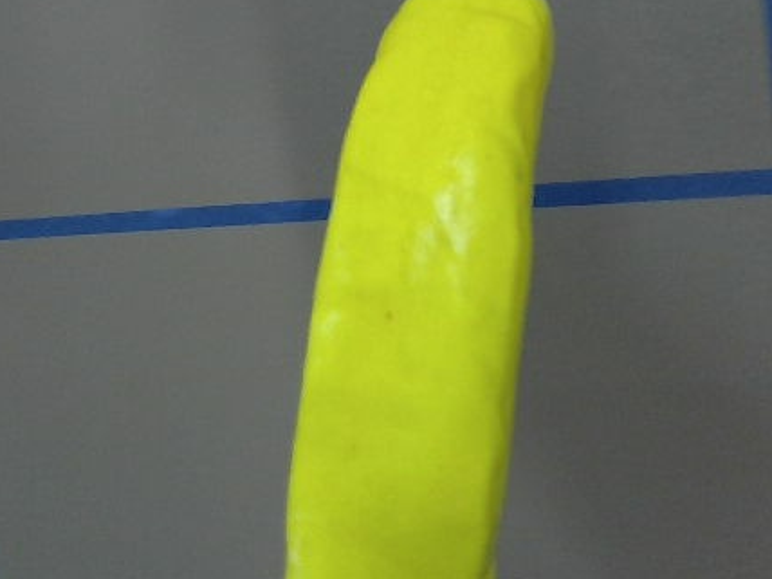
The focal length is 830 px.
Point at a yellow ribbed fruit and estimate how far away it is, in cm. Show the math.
Pixel: (426, 262)
Opposite edges: (317, 284), (523, 307)
Apparent span = √((523 - 317)² + (307 - 284)²) = 207 px
Actual span ≈ 3.4 cm
Depth = focal length · actual span / apparent span = 830 · 3.4 / 207 = 13.6 cm
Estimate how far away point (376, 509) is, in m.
0.125
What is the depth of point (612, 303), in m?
0.342
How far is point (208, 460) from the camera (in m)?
0.403
